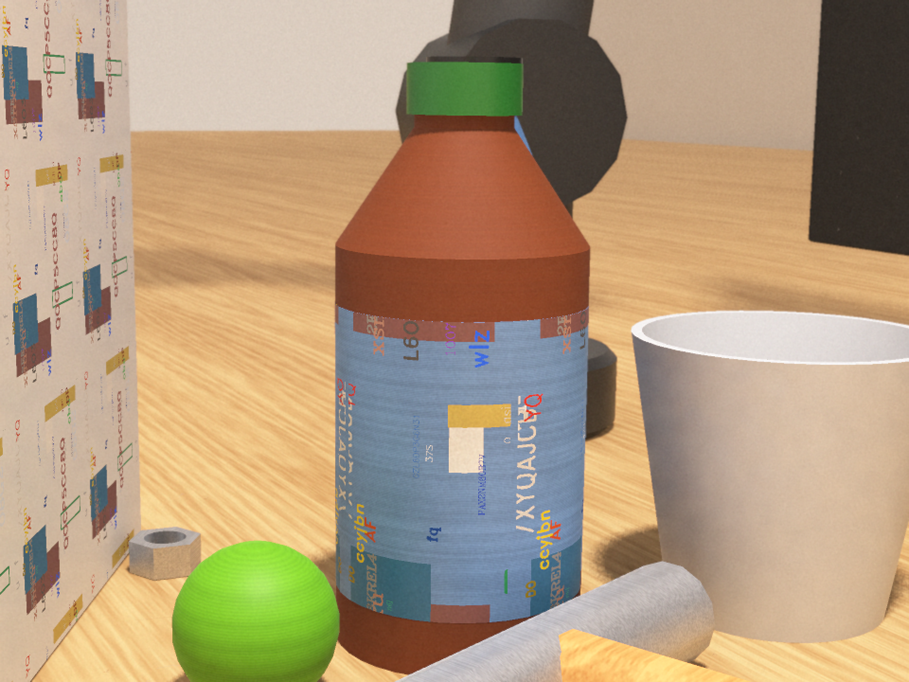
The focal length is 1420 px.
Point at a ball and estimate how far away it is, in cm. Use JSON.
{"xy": [256, 617], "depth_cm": 32.1}
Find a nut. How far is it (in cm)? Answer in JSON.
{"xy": [165, 553], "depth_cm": 42.8}
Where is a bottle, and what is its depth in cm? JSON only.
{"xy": [457, 382], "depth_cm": 34.5}
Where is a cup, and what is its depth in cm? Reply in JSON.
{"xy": [779, 464], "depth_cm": 36.9}
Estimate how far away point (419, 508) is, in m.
0.353
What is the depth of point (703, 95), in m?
4.165
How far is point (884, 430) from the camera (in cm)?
36.9
